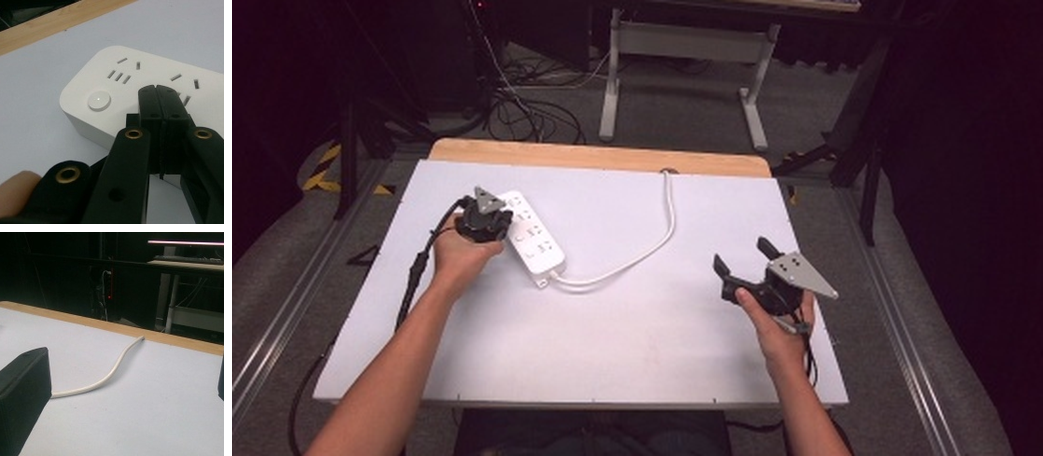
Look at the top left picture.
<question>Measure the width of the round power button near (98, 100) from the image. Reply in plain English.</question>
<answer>That'd be about 1.5 cm.</answer>
